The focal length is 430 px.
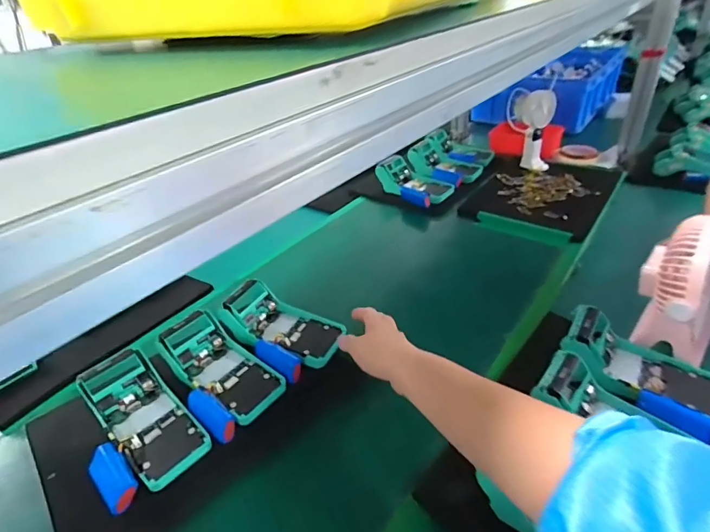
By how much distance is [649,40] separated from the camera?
0.864 meters

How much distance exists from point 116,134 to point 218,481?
1.369 ft

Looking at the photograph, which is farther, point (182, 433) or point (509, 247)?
point (509, 247)

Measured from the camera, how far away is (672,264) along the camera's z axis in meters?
0.517

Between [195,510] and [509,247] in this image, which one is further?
[509,247]

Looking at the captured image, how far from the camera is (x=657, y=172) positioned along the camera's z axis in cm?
98.7

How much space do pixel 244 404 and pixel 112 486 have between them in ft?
0.482

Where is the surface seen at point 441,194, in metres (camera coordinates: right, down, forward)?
(0.191, -0.157, 0.936)

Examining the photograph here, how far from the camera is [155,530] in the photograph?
406 millimetres

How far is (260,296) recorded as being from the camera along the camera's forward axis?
622 millimetres

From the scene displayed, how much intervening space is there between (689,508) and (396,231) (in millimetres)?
734

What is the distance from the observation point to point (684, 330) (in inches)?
20.28

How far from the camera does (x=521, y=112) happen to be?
1027 mm

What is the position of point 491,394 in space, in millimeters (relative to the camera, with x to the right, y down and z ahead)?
(110, 103, 343)

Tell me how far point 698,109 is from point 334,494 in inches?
56.75

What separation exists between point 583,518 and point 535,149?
93.6 centimetres

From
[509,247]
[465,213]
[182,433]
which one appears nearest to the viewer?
[182,433]

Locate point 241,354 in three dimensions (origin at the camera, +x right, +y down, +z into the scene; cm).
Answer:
(-15.2, 11.9, 57.2)

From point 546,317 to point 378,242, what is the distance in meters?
0.376

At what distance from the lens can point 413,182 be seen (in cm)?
97.4

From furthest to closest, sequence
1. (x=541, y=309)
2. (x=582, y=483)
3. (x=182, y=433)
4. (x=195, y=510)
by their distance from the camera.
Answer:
(x=541, y=309)
(x=182, y=433)
(x=195, y=510)
(x=582, y=483)

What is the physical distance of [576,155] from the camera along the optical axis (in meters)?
1.085

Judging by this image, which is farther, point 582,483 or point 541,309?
point 541,309
